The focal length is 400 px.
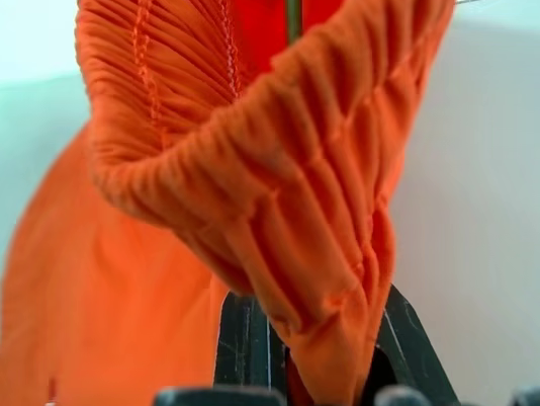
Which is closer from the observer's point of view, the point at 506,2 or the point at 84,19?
the point at 84,19

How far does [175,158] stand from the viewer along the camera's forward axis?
0.061 meters

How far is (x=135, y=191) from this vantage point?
6.4 centimetres

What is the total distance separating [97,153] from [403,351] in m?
0.067

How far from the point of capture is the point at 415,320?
0.069 meters

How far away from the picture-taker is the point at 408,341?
65mm

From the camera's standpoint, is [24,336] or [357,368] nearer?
[357,368]

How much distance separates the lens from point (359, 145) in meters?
0.068

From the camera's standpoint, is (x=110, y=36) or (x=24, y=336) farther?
(x=24, y=336)

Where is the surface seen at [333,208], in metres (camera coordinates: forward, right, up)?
(0.066, 0.010, -0.001)

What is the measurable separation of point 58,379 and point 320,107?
232 mm

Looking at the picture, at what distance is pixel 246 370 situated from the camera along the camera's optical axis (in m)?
0.063

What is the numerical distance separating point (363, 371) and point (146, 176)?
1.83 inches

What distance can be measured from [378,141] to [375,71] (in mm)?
12

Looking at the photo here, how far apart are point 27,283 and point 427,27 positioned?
281mm

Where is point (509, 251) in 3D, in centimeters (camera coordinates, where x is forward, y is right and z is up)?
(21.1, 12.8, -2.6)

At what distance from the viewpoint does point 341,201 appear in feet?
0.217

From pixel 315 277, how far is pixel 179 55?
0.279 ft

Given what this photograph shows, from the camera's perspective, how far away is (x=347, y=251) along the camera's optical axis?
0.068m

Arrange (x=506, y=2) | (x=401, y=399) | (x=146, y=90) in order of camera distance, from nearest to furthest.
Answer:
(x=401, y=399), (x=146, y=90), (x=506, y=2)

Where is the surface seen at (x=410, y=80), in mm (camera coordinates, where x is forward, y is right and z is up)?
(69, 24, 21)

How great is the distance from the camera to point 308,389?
0.063 metres

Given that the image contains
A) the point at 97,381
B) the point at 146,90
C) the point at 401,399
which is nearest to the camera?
the point at 401,399
